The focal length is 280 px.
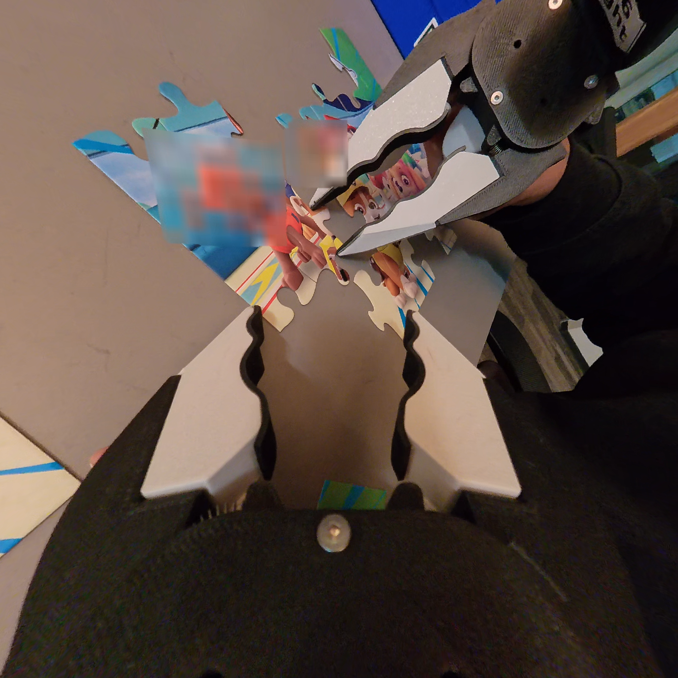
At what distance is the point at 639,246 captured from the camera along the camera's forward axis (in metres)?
0.255

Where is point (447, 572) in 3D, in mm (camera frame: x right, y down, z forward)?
(17, 37, 46)

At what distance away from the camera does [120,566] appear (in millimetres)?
49

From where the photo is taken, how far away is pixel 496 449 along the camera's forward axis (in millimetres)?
69

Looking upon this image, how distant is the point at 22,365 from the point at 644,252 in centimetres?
42.6

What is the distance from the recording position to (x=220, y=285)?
144mm

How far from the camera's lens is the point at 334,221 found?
0.206m

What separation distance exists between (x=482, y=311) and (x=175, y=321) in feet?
0.958

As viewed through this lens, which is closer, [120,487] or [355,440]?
[120,487]

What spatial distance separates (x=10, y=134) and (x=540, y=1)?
0.238 m

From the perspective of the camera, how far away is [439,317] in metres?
0.256

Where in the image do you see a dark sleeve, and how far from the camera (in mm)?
(587, 256), 268 mm

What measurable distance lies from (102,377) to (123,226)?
66 mm

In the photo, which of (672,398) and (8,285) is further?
(672,398)

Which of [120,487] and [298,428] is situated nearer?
[120,487]

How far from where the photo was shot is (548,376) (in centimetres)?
215.2

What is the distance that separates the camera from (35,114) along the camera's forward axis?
11.6 centimetres

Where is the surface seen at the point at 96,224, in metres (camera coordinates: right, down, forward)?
(-0.102, -0.048, 0.119)

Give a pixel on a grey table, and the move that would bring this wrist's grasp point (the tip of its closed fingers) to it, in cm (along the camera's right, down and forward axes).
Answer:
[73,256], offset (-10.4, -1.8, -4.1)
